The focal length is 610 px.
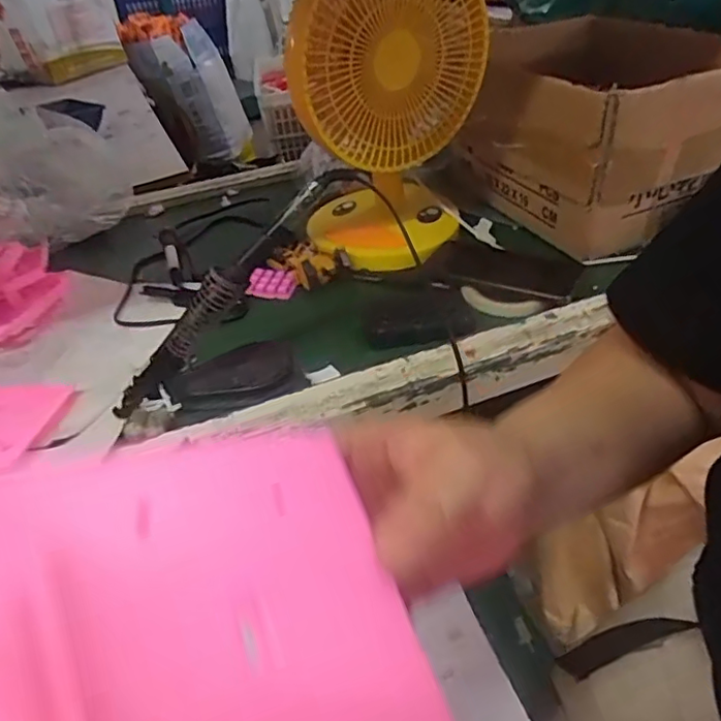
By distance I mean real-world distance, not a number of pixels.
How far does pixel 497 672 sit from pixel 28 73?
1.77 m

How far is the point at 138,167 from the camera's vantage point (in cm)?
106.7

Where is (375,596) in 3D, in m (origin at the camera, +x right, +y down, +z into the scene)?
(0.005, 0.074, 0.192)

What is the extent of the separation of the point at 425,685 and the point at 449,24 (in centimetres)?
60.6

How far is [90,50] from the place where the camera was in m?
1.60

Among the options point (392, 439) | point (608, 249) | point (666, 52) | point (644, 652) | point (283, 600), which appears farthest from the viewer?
point (666, 52)

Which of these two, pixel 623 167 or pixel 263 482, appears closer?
pixel 263 482

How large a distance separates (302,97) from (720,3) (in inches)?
27.55

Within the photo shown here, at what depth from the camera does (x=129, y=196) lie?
36.74 inches

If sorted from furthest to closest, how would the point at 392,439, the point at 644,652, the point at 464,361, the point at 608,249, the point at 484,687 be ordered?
the point at 608,249 > the point at 464,361 > the point at 644,652 > the point at 484,687 > the point at 392,439

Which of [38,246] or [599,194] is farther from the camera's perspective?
[38,246]

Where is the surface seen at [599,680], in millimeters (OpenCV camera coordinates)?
(170, 227, 433)

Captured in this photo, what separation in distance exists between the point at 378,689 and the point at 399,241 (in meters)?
0.60

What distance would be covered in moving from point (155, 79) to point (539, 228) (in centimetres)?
139.8

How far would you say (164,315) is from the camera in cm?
67.6

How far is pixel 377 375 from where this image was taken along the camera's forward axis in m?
0.56

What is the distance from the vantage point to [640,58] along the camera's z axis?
2.615 feet

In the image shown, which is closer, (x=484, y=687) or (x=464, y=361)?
(x=484, y=687)

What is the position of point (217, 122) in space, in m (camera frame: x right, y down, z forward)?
(-0.453, -0.755, 1.935)

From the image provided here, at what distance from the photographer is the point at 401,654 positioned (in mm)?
188

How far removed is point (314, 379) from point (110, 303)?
12.50 inches

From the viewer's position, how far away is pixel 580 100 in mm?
599

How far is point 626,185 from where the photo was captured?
0.63m
